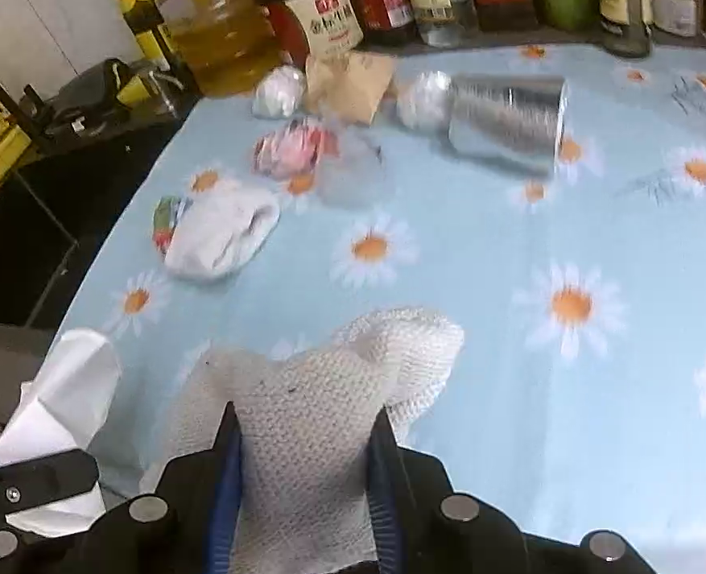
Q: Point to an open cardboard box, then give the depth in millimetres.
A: I'd need a view that shows the open cardboard box, and this one doesn't.
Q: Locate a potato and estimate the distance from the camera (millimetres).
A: No potato in view, so I can't say.
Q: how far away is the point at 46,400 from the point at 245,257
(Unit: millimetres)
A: My estimate is 190 mm.
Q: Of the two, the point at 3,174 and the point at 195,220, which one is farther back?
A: the point at 3,174
